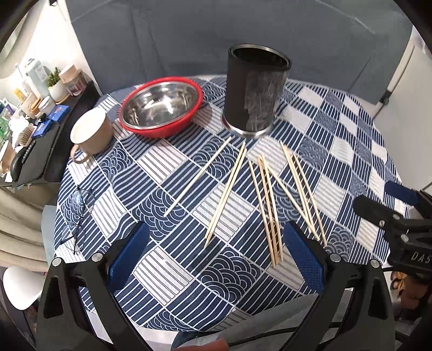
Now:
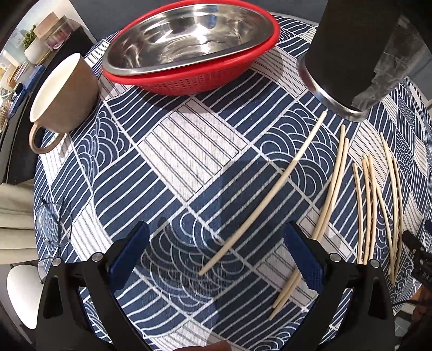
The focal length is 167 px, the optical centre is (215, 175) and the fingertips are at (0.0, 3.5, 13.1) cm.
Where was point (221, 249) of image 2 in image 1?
[173, 203]
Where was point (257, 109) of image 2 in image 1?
[193, 142]
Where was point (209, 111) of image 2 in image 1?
[170, 145]
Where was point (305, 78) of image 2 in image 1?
[224, 121]
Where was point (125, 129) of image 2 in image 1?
[130, 154]
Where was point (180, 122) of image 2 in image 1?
[157, 150]
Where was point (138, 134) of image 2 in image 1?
[137, 156]
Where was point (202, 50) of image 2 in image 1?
[168, 112]
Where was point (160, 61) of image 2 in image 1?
[147, 119]
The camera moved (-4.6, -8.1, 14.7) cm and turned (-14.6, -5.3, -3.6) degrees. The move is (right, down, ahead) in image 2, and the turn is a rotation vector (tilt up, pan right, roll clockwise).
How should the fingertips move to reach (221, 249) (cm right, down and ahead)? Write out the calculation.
Same point in image 1: (173, 203)
Lens distortion: small
With the camera's turn undone = (173, 203) rotated by (14.6, 5.3, 3.6) degrees = (189, 158)
Shift in y = 158 − 249 = -91 px
Pixels from centre = 158 − 175 = -17 px
Depth = (focal length × move down − pixels from centre × move ahead) ÷ shift = (167 × (-8.1) − (-17) × 14.7) ÷ (-91) = (-1352.7 − (-249.9)) ÷ (-91) = -1102.8 ÷ (-91) = 12.1 cm
Right of the camera ≈ 0.5 cm
Down from the camera ≈ 5.7 cm
Offset = (right, down, depth) − fingertips = (0.5, 5.7, 12.1) − (0.0, 3.5, 13.1) = (0.5, 2.2, -1.0) cm
If I closed now, would that point be between the fingertips? no
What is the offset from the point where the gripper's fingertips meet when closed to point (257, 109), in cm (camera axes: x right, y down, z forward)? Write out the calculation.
Same point in image 1: (193, 142)
Lens distortion: too large to triangulate
Depth by eye ≈ 14.0 cm
Right of the camera ≈ 3.9 cm
Down from the camera ≈ -6.1 cm
Offset = (right, down, depth) − fingertips = (3.9, -6.1, 14.0) − (0.0, 3.5, 13.1) = (3.9, -9.6, 0.9) cm
If I closed now, would that point be between the fingertips? no
